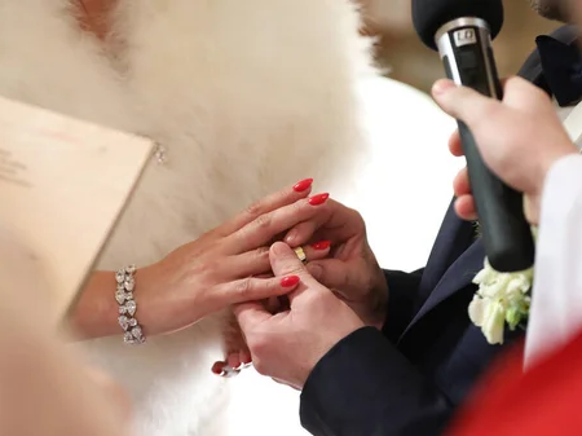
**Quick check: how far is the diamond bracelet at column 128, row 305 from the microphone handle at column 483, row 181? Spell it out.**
thirty-eight centimetres

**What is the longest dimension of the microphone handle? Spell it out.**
seventeen centimetres

